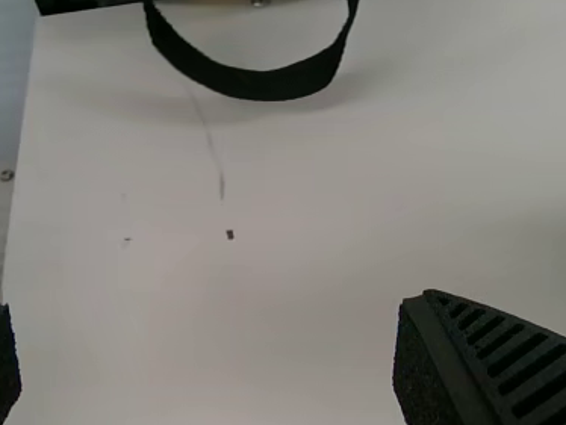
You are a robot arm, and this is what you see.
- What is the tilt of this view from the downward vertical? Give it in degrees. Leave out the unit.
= 36
